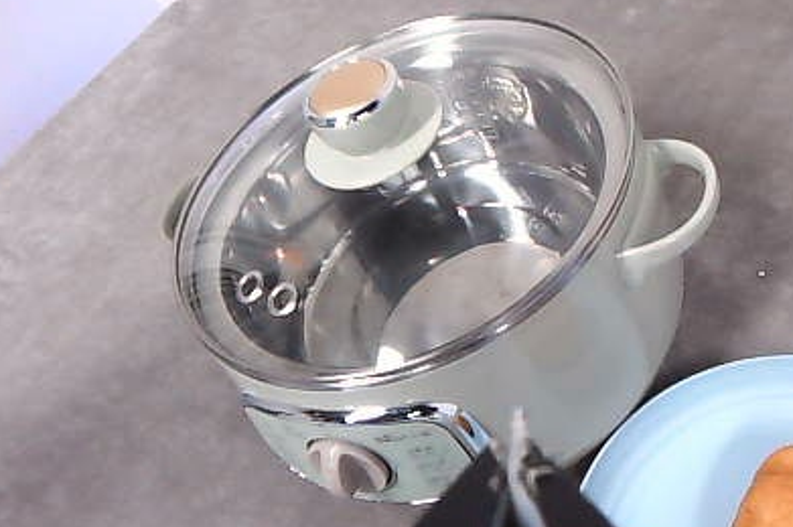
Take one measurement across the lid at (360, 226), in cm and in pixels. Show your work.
True size ≈ 23.5 cm
Edges: (195, 320), (619, 81)
Size in the image = √((619 - 195)² + (320 - 81)²) = 487 px
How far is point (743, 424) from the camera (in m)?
0.452
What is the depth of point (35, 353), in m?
0.667
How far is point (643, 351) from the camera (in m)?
0.446
